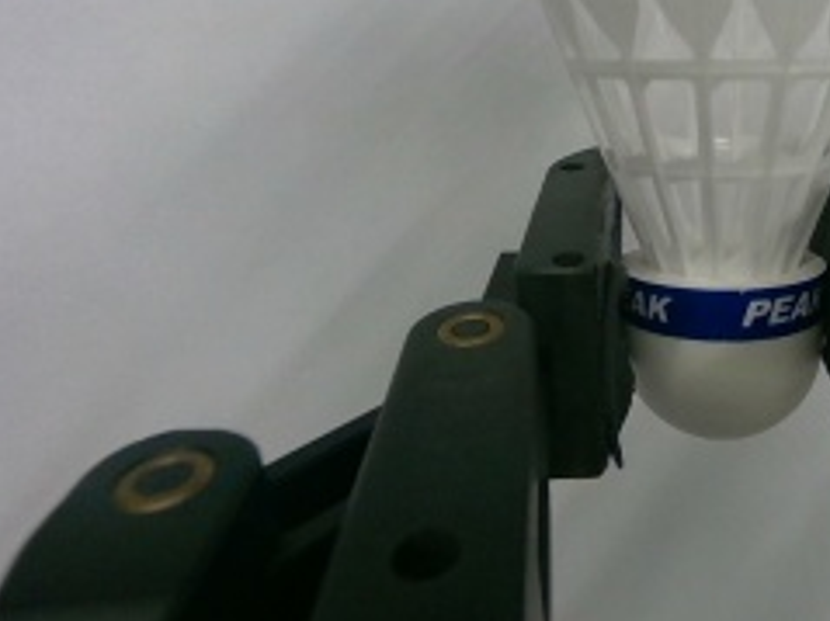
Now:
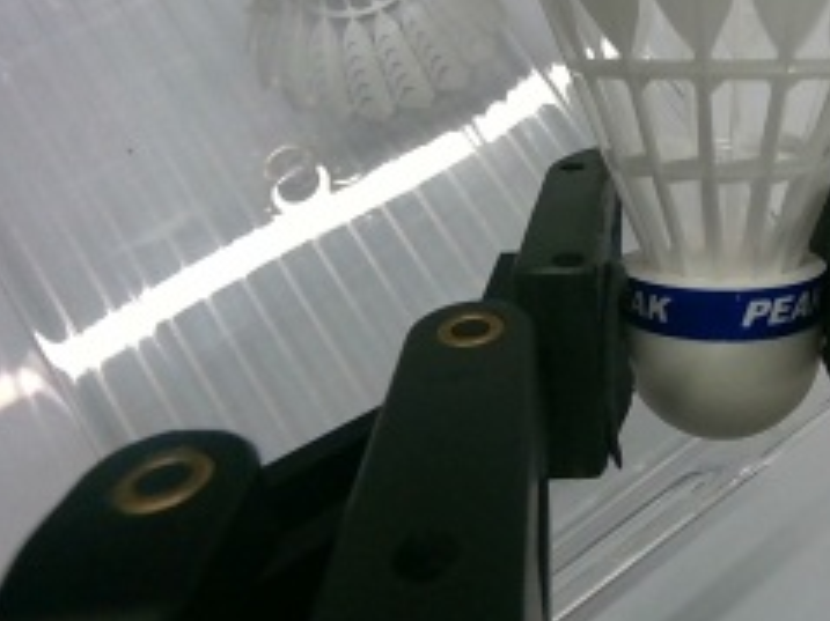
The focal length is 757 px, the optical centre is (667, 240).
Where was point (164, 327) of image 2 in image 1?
out of view
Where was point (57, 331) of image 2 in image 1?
out of view
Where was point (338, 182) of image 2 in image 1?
out of view
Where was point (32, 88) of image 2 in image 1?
out of view
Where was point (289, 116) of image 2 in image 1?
out of view
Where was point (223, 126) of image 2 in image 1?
out of view
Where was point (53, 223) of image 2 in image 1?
out of view
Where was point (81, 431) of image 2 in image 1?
out of view
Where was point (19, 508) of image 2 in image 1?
out of view
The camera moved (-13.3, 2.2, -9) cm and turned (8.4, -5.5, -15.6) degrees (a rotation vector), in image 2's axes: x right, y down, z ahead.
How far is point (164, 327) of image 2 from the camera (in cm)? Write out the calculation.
In image 1: out of view, so can't triangulate
Estimated depth ≈ 19.8 cm
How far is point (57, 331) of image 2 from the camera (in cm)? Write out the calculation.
In image 1: out of view, so can't triangulate
Estimated depth ≈ 19.4 cm
